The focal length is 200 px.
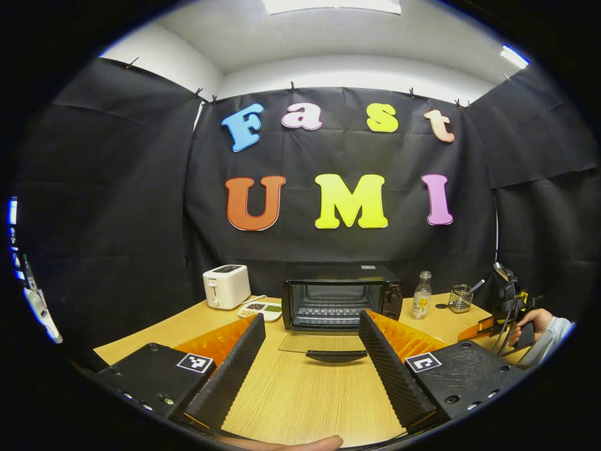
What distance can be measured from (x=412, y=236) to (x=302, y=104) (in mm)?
997

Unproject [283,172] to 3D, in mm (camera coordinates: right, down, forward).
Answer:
(-83, -291, 939)

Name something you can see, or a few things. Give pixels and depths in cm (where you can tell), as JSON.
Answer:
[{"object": "white toaster", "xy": [226, 286], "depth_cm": 65.3}, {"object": "black electric oven", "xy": [341, 300], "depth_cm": 67.6}, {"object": "dark handle", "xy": [335, 355], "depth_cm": 35.5}, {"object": "small divided dish", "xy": [260, 308], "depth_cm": 67.3}, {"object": "clear bottle", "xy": [421, 294]}, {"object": "wire basket", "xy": [461, 298]}]

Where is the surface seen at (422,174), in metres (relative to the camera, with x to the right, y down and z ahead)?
(0.593, -0.291, 0.824)

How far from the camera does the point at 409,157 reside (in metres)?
0.839

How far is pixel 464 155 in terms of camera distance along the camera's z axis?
0.765m

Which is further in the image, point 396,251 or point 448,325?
point 396,251

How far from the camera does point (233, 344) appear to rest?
0.297ft

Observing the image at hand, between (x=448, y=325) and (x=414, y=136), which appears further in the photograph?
(x=414, y=136)

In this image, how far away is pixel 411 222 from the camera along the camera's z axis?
82.3cm

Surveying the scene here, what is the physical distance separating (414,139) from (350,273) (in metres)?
0.841

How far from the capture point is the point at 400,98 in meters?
0.846

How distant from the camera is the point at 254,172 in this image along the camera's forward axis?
95.4cm

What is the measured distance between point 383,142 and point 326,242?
652mm

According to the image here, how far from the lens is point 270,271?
904 millimetres

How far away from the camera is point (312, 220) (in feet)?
2.971

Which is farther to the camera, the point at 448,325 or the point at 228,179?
the point at 228,179

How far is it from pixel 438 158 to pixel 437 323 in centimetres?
87.7
